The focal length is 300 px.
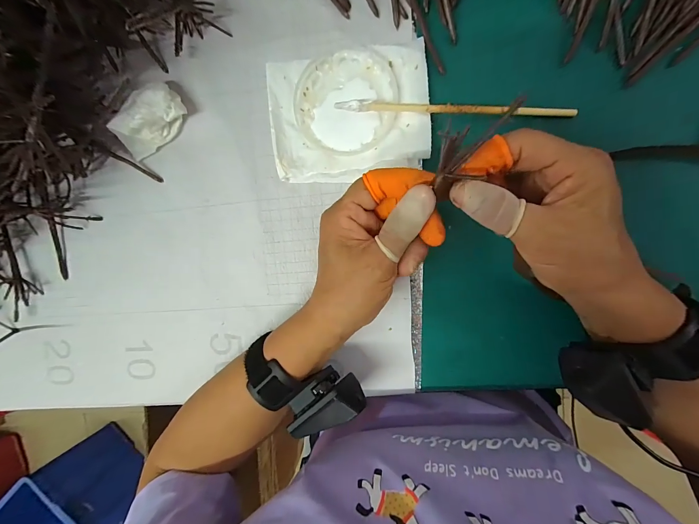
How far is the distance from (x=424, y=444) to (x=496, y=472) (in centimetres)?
5.1

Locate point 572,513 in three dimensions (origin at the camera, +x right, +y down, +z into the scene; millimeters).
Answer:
(132, 149, 176)

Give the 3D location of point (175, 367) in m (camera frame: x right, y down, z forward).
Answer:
(-0.179, 0.108, 0.306)

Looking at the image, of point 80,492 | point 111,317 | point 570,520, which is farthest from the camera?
point 80,492

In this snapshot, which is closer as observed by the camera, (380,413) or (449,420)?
(449,420)

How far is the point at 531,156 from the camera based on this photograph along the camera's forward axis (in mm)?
164

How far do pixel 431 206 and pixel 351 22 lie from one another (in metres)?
0.198

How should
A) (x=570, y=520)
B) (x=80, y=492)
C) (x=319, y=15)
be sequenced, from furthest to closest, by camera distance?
1. (x=80, y=492)
2. (x=319, y=15)
3. (x=570, y=520)

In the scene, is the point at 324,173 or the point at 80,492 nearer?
the point at 324,173

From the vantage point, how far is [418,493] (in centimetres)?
19.3

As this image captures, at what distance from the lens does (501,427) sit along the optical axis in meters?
0.244

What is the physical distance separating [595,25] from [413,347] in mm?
295

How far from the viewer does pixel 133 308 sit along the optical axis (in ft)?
1.014

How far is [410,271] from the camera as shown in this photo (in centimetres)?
19.4

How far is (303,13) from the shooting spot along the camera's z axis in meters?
0.261

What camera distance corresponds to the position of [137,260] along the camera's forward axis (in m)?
0.302

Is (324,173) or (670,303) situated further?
(324,173)

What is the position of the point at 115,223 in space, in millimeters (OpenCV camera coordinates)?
(-237, -39, 302)

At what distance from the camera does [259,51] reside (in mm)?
269

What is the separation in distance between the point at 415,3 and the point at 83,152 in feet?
1.054

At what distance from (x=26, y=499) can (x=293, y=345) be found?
1.292 meters

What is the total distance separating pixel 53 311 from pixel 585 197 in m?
0.485

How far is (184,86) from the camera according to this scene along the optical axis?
0.279 meters
